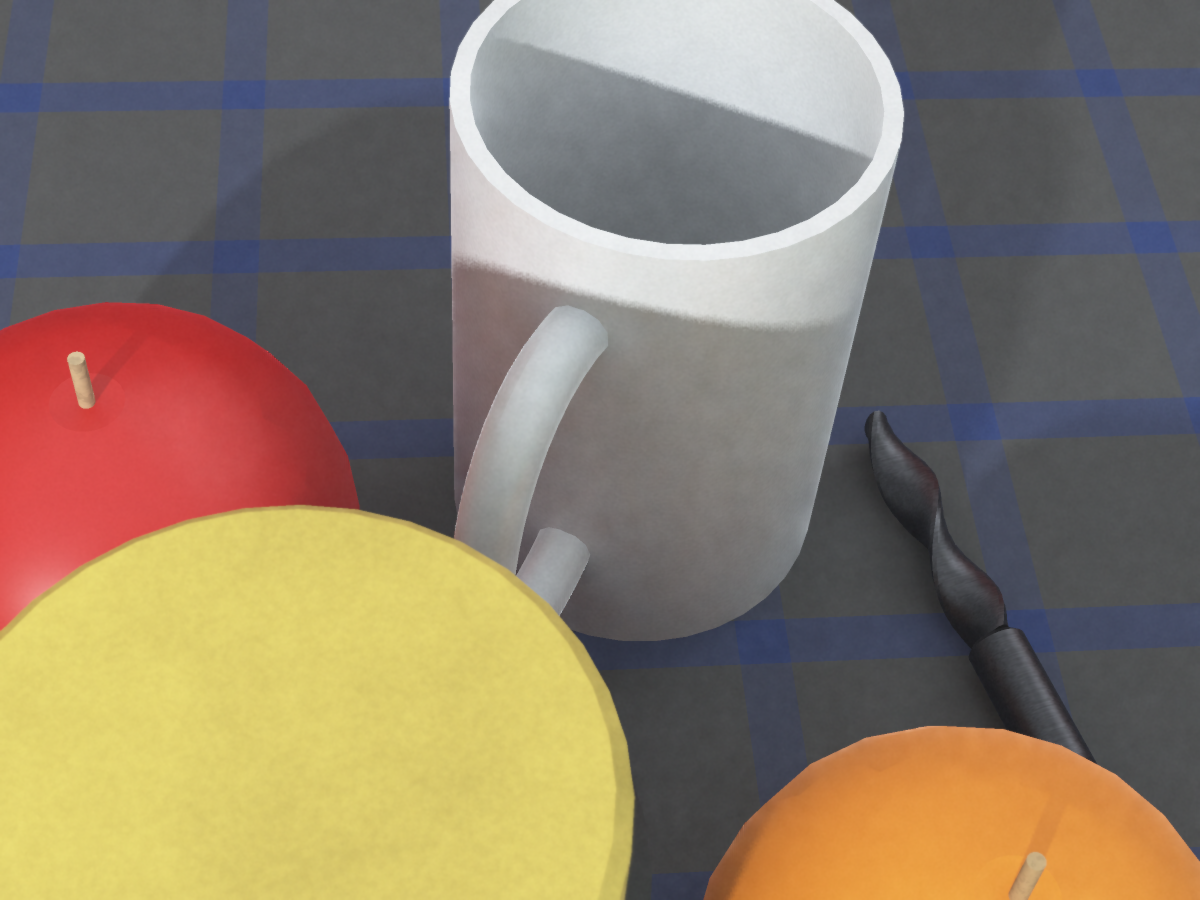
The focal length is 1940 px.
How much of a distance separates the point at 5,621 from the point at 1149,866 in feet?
0.537

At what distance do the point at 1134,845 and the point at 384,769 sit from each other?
0.370ft

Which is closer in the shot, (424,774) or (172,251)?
(424,774)

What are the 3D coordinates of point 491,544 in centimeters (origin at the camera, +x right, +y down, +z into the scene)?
(-1.6, 1.4, 27.9)

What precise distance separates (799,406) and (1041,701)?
72 millimetres

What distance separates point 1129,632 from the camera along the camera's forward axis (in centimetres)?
36.1

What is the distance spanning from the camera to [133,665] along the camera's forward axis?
0.204 metres

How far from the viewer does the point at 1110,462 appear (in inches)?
15.15

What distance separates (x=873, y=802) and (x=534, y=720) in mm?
76

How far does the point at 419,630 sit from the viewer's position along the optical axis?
0.208 metres

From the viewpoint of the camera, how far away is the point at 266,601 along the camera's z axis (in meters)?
0.209

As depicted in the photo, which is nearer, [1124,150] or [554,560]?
[554,560]

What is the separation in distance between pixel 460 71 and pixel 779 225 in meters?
0.077

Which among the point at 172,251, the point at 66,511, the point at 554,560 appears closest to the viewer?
the point at 66,511

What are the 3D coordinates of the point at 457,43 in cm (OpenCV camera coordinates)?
(-3.3, -9.4, 44.9)

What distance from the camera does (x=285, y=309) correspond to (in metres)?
0.398

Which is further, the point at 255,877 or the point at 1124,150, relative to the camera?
the point at 1124,150

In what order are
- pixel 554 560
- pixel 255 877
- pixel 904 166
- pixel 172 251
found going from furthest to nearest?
pixel 904 166 → pixel 172 251 → pixel 554 560 → pixel 255 877

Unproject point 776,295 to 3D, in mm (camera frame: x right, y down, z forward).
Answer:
(26, -23, 284)

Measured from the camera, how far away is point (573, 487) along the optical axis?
0.321m

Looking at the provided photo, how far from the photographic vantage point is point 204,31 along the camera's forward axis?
447 millimetres

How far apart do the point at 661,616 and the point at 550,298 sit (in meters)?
0.082

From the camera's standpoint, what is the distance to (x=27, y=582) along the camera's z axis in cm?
28.1
